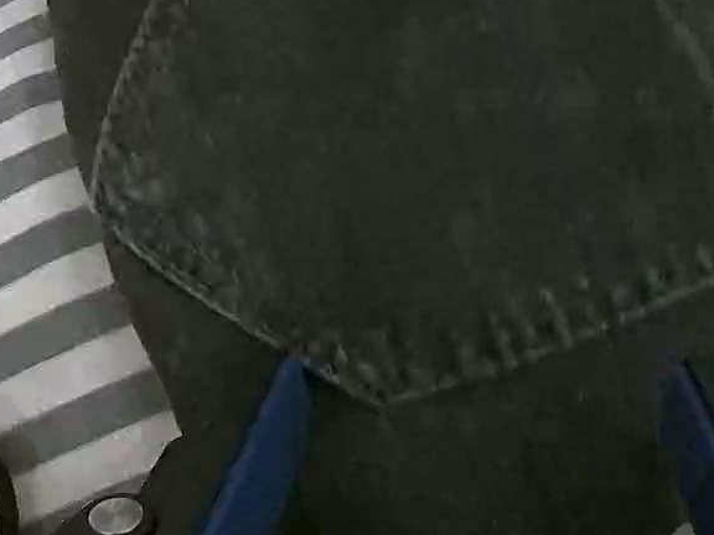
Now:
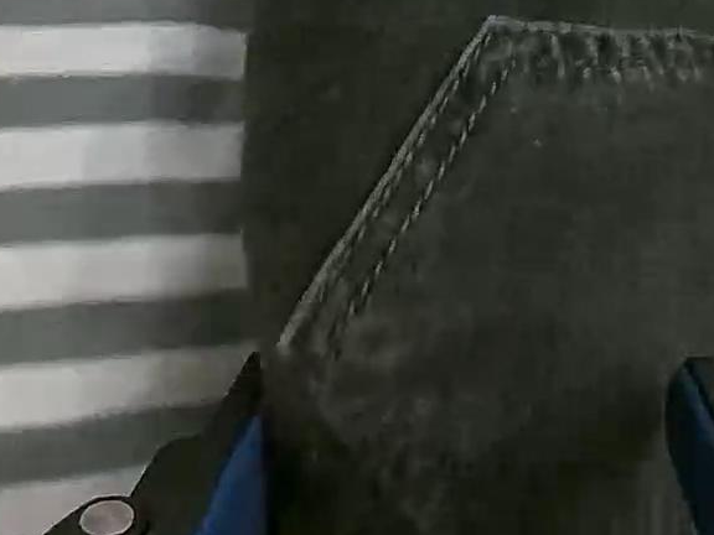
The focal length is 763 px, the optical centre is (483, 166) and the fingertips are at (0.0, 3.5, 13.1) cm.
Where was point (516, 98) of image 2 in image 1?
out of view
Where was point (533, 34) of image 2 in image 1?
out of view
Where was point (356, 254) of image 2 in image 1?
[117, 123]
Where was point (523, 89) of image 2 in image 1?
out of view
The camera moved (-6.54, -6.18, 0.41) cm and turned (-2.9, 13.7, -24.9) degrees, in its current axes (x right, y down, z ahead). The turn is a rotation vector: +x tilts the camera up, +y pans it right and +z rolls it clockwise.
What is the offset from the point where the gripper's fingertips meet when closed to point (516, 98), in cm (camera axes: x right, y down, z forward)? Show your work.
In image 1: out of view, so can't triangulate
Estimated depth ≈ 13.4 cm
Right of the camera = (x - centre x) * depth / focal length = (516 - 483) * 13.4 / 763 = 0.6 cm
Down from the camera = (y - centre y) * depth / focal length = (98 - 166) * 13.4 / 763 = -1.2 cm
Offset = (right, down, depth) - fingertips = (0.6, -1.2, 13.4) - (0.0, 3.5, 13.1) = (0.6, -4.7, 0.3) cm
Would closing now pinch that exact spot? no
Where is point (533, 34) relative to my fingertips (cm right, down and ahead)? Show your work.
In image 1: out of view, so can't triangulate
Estimated depth ≈ 13.9 cm
Right of the camera = (x - centre x) * depth / focal length = (533 - 483) * 13.9 / 763 = 0.9 cm
Down from the camera = (y - centre y) * depth / focal length = (34 - 166) * 13.9 / 763 = -2.4 cm
Offset = (right, down, depth) - fingertips = (0.9, -2.4, 13.9) - (0.0, 3.5, 13.1) = (0.9, -5.9, 0.8) cm
Would closing now pinch that exact spot? no
